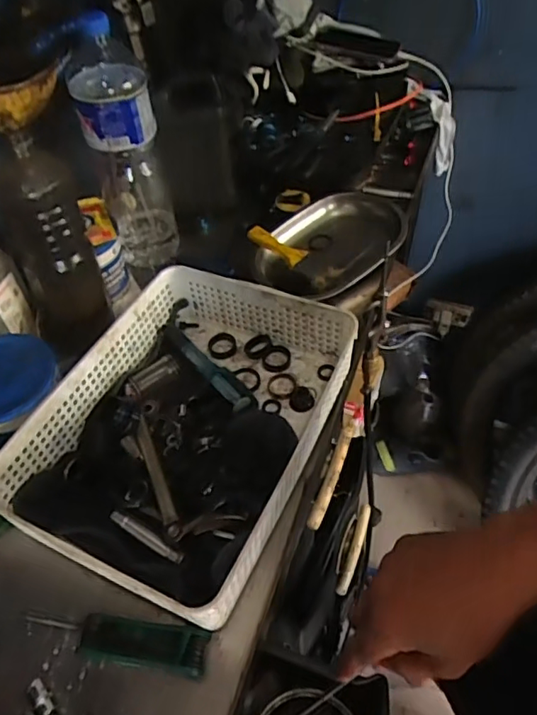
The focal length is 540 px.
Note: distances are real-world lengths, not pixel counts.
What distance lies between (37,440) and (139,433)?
97 mm

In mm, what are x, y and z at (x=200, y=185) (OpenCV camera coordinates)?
(-100, -252, 794)

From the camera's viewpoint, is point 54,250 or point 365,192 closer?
point 54,250

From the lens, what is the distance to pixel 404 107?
915 millimetres

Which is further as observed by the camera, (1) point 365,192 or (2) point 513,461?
(2) point 513,461

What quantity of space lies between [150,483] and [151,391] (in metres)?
0.11

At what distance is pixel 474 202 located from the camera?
1.15 meters

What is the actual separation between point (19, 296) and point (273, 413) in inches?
12.21

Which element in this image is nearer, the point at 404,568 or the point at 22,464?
the point at 404,568

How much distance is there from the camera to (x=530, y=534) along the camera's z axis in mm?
365

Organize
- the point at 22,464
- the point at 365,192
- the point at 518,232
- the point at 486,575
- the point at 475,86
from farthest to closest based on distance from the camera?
the point at 518,232 > the point at 475,86 > the point at 365,192 > the point at 22,464 > the point at 486,575

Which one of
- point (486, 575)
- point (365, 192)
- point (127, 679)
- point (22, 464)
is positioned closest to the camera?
point (486, 575)

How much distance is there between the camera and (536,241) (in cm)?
118.9

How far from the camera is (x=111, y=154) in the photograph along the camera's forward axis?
63.0 centimetres

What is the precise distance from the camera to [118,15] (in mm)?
685

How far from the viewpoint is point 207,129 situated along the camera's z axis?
755mm

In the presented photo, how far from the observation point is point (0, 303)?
1.903 ft

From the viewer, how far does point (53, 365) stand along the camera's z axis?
55.3cm

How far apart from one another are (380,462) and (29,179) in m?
1.14

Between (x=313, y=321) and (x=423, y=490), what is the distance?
92.8cm

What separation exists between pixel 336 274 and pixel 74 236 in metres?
0.33

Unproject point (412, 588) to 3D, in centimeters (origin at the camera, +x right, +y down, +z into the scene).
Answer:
(9.8, 15.7, 37.0)

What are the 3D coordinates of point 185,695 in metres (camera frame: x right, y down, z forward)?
(-0.066, 0.271, 0.436)
